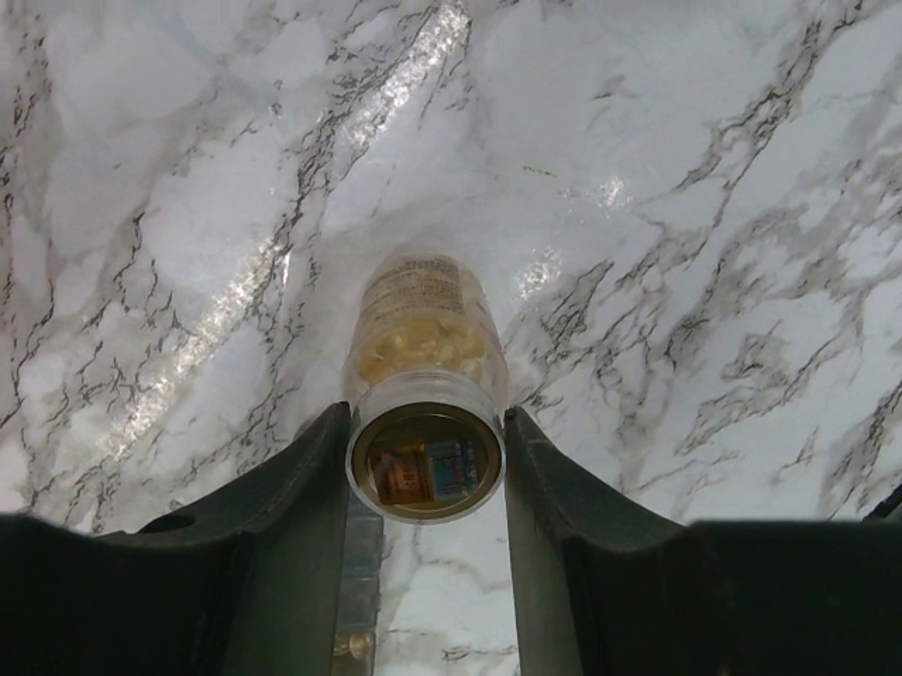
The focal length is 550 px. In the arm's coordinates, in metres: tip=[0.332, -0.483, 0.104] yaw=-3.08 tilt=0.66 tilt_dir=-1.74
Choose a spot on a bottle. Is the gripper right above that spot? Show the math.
Bottle: at (424, 366)
Where the gripper would land: (431, 414)
Offset right in the picture ≈ -0.002 m
Offset up in the picture ≈ 0.015 m
Picture right, in the arm's axes = (cos(yaw), sin(yaw)) = (cos(-3.08), sin(-3.08)) = (-0.998, -0.062)
Picture up, in the arm's axes = (-sin(yaw), cos(yaw)) = (0.062, -0.998)
Move = offset right × picture right + offset up × picture up = -0.002 × (-0.998, -0.062) + 0.015 × (0.062, -0.998) = (0.003, -0.015) m
Goal = tip + move = (0.332, -0.483) + (0.003, -0.015) = (0.335, -0.498) m
Length of the move = √(0.003² + (-0.015)²) = 0.015 m
Lined up (within 0.02 m)? 0.015 < 0.02, so yes
